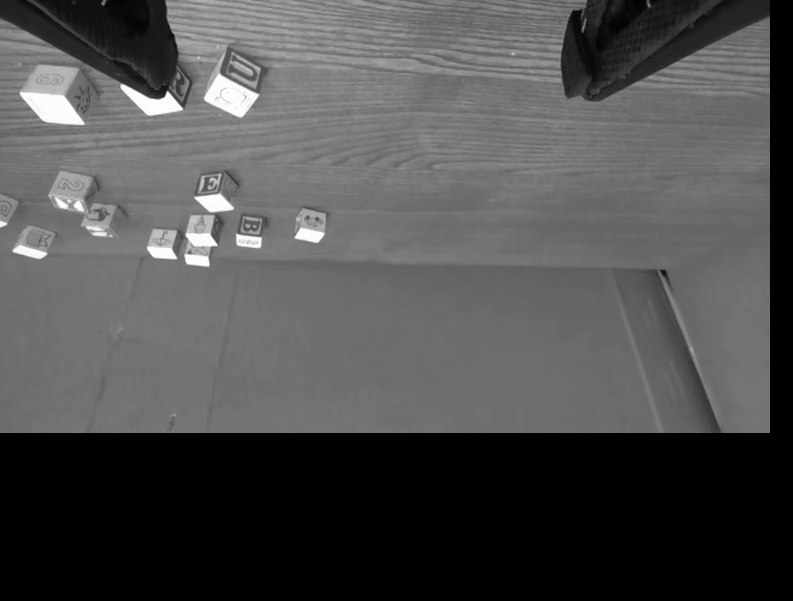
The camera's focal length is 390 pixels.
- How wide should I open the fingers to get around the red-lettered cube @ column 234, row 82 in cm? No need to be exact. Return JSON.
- {"result_cm": 3}
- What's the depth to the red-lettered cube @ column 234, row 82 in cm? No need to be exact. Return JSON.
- {"result_cm": 27}
